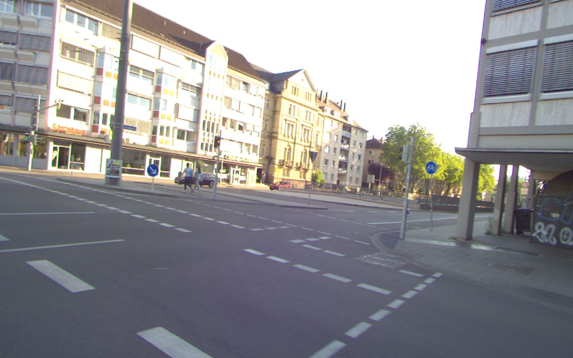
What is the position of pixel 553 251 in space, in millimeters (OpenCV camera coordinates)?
(9517, 2483, 11839)

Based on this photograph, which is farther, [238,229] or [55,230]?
[238,229]

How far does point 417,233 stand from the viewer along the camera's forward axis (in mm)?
14808

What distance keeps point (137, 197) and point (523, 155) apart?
14.7 m

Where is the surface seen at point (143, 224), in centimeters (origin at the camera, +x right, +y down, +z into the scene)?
(-375, 117, 917)

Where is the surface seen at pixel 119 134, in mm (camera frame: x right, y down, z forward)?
(-8283, -2123, 17555)

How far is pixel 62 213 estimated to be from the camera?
9396 millimetres

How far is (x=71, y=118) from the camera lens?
122 ft

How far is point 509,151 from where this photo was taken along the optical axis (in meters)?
10.1

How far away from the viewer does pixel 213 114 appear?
49.7 metres

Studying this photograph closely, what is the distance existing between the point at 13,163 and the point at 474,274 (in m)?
42.6

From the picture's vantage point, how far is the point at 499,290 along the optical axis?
6.54 metres

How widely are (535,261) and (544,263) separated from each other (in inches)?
9.1

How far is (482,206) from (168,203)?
177ft

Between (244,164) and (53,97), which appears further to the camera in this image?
(244,164)

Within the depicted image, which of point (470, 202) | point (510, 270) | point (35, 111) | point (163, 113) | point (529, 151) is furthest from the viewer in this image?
point (163, 113)

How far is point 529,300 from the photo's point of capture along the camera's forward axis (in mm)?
6077

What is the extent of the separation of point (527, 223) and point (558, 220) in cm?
423

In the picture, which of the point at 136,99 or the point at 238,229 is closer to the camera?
the point at 238,229

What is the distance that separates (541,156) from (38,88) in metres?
41.1

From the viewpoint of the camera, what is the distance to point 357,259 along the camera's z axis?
8.00m

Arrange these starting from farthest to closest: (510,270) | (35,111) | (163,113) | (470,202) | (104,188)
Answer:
(163,113)
(35,111)
(104,188)
(470,202)
(510,270)

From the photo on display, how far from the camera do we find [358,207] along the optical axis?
28.2 metres
